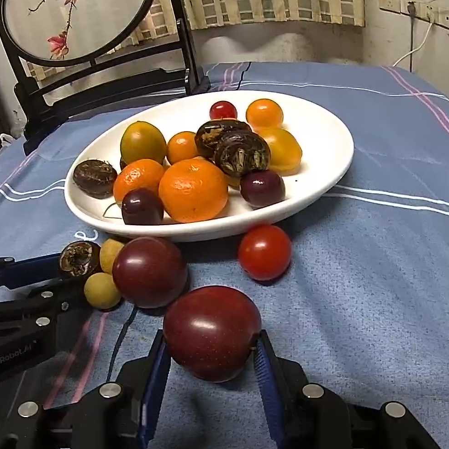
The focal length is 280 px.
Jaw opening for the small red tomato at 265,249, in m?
Approximately 0.030 m.
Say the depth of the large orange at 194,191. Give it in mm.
About 165 mm.
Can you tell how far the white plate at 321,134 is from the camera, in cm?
22.7 cm.
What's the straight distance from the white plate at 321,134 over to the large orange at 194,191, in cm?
That's roughly 15.0 cm.
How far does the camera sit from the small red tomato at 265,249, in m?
0.146 m, roughly.
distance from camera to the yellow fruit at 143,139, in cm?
About 19.5 cm from the camera.
